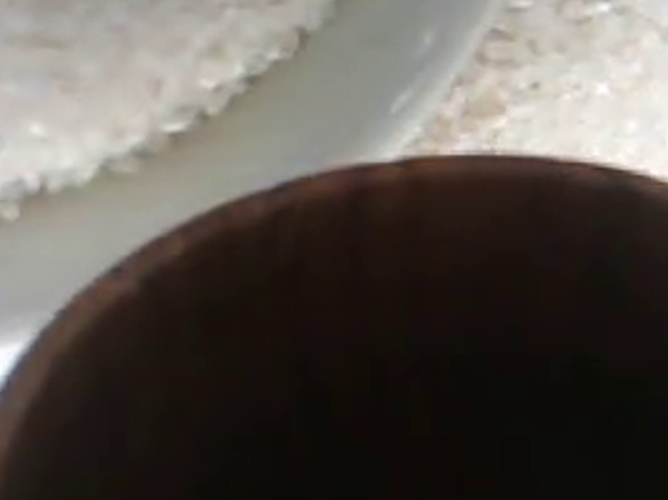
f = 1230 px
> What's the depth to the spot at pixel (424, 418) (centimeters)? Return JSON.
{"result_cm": 12.6}
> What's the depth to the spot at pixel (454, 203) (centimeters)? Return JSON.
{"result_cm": 11.4}
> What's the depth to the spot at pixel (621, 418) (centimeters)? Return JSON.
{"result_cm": 12.1}
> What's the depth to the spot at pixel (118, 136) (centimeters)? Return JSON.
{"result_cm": 16.3}
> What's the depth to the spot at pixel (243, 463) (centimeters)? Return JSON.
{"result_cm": 12.1}
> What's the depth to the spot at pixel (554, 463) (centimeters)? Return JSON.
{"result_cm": 12.6}
